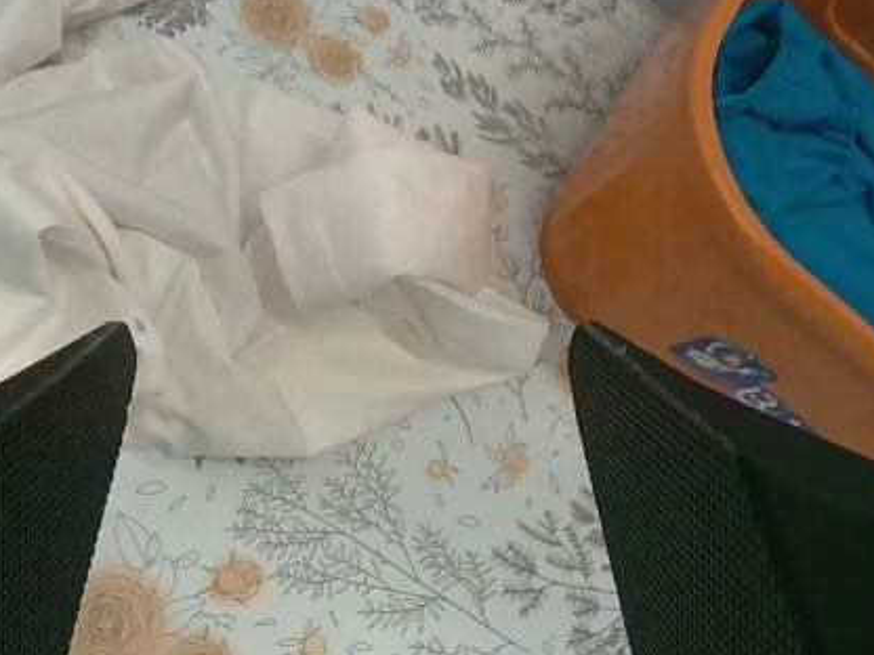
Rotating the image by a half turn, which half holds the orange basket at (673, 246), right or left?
left

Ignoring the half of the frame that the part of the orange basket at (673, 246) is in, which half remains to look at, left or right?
left

